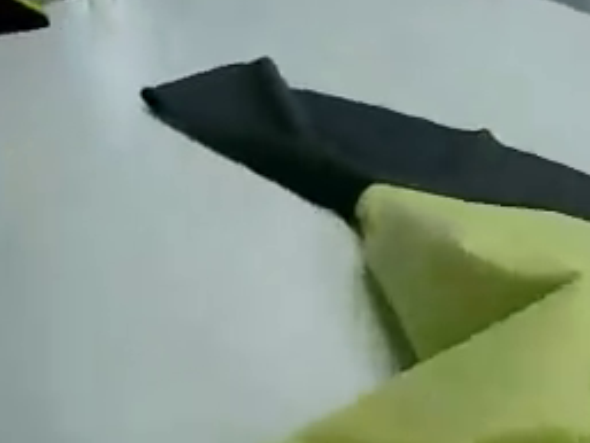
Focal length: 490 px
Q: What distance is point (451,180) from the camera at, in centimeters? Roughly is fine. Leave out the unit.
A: 26
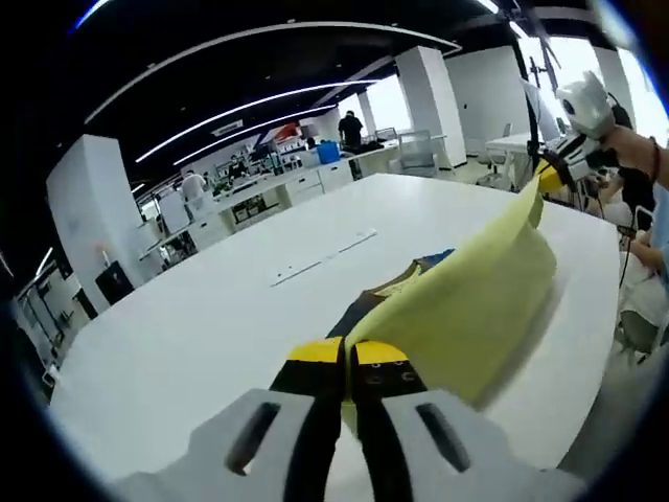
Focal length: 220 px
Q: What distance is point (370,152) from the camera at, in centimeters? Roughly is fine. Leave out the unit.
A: 256
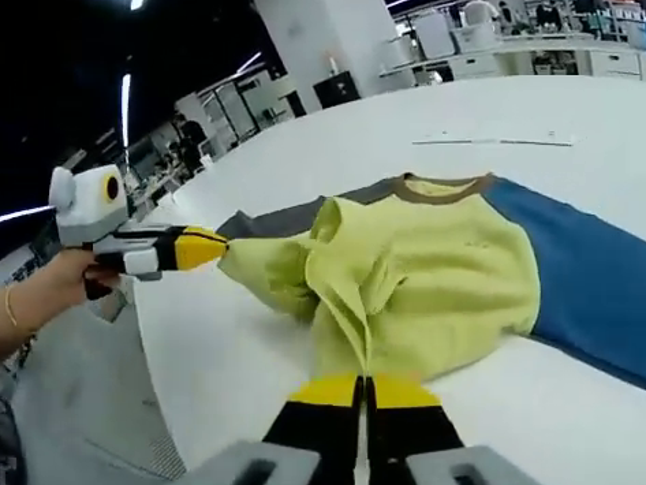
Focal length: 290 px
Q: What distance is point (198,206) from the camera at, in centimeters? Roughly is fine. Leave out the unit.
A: 87
